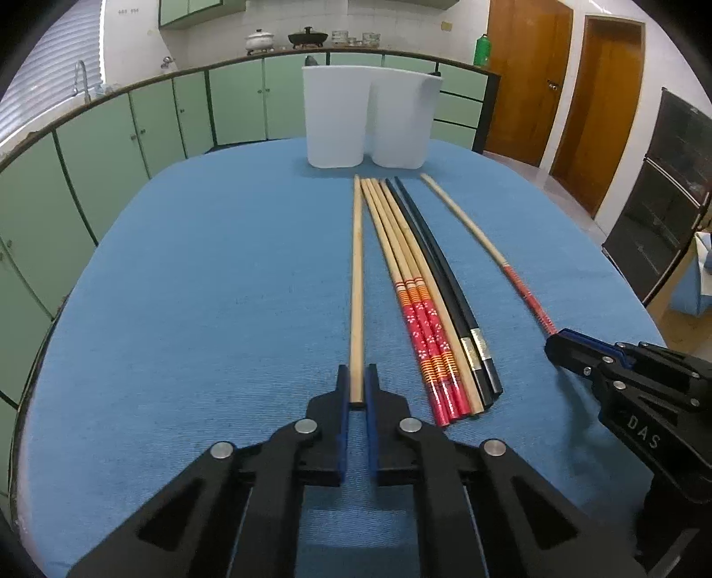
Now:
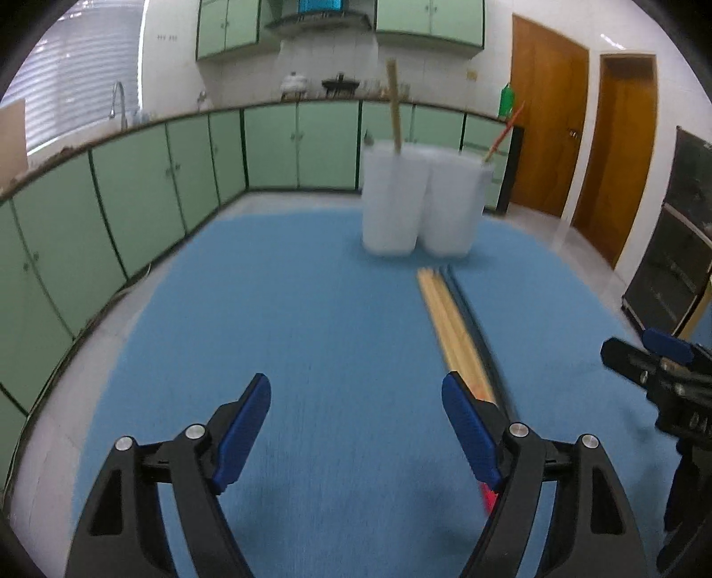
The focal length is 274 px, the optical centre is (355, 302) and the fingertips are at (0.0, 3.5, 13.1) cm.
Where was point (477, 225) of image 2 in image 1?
[431, 141]
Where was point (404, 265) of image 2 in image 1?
[349, 175]
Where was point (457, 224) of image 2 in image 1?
[405, 134]
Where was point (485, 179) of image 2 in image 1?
[430, 90]
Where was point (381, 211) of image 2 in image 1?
[322, 125]
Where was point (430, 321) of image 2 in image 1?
[369, 219]
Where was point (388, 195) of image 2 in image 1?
[328, 108]
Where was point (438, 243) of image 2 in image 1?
[385, 154]
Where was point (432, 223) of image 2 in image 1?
[378, 136]
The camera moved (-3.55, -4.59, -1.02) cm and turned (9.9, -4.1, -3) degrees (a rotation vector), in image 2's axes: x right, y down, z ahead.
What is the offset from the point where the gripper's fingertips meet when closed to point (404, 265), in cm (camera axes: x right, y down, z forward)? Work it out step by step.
Same point in image 1: (349, 175)
Lens distortion: too large to triangulate
Estimated depth: about 30.5 cm
Right of the camera = (x - centre x) * depth / focal length = (404 - 355) * 30.5 / 274 = 5.5 cm
Down from the camera = (y - centre y) * depth / focal length = (265 - 302) * 30.5 / 274 = -4.1 cm
Offset = (right, down, depth) - fingertips = (5.5, -4.1, 30.5) - (0.0, 3.5, 13.1) = (5.5, -7.6, 17.4) cm
Between the fingers? no
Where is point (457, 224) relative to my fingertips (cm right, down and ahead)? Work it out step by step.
Same point in image 1: (405, 134)
Lens distortion: too large to triangulate
Estimated depth: about 29.6 cm
Right of the camera: about 12.0 cm
Down from the camera: about -9.2 cm
Offset = (right, down, depth) - fingertips = (12.0, -9.2, 29.6) - (0.0, 3.5, 13.1) = (12.0, -12.7, 16.5) cm
Between the fingers? no
